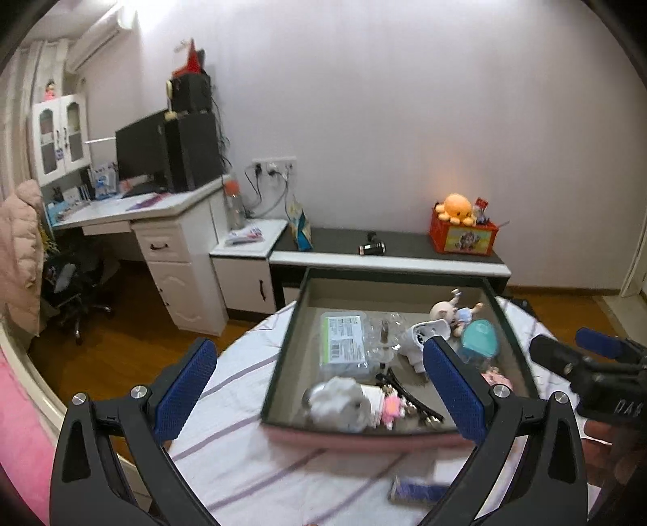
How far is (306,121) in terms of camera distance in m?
1.09

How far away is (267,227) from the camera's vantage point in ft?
4.28

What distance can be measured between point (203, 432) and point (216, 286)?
1.08 m

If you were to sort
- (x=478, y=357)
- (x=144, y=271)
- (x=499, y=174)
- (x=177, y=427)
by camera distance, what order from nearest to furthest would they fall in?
1. (x=177, y=427)
2. (x=478, y=357)
3. (x=499, y=174)
4. (x=144, y=271)

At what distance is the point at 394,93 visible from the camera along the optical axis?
0.94m

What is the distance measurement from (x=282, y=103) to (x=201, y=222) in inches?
28.03

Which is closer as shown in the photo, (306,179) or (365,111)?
(365,111)

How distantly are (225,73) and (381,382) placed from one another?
147.9cm

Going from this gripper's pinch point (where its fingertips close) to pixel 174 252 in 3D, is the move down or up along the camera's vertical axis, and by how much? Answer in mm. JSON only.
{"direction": "up", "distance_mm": 95}

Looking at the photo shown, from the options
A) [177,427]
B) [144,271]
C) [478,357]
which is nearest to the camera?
[177,427]

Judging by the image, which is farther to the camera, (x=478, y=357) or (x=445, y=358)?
(x=478, y=357)

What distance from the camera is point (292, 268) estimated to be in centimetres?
110.9

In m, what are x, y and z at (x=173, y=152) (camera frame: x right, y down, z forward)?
(-0.655, -0.519, 0.913)

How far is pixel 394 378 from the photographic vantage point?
0.25 metres

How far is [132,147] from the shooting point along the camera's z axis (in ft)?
3.54

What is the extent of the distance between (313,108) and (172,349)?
1.45 metres

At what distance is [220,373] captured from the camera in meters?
0.27

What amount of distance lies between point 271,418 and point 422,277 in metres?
0.28

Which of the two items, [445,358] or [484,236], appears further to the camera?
[484,236]

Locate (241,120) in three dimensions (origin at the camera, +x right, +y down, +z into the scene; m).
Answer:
(-0.405, -0.774, 1.118)

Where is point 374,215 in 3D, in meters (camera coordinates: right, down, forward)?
(0.305, -0.276, 1.295)

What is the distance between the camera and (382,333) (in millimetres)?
322

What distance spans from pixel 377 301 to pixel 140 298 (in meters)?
1.80

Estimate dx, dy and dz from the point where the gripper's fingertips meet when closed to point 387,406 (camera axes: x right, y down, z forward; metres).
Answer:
(0.068, 0.100, 0.075)

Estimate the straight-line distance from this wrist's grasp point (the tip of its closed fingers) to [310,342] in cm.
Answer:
19.1

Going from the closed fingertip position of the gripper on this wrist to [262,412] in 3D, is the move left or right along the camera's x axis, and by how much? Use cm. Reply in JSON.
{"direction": "left", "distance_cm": 4.6}

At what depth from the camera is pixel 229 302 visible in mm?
1280
